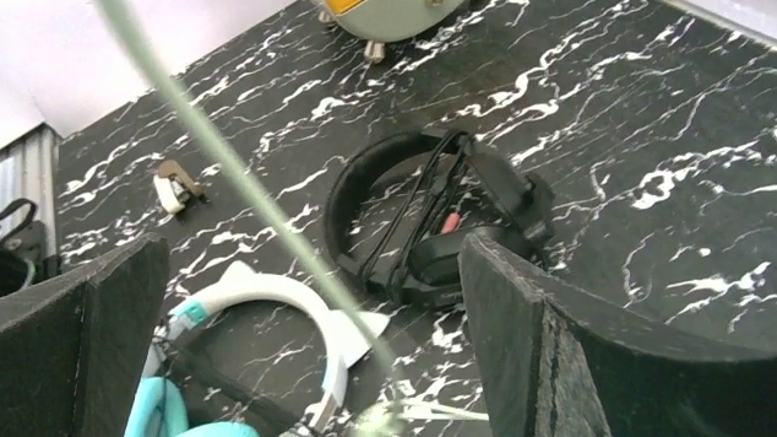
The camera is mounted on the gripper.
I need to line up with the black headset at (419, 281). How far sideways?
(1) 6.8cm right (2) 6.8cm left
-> 1
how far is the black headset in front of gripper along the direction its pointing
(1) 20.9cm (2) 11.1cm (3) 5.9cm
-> 2
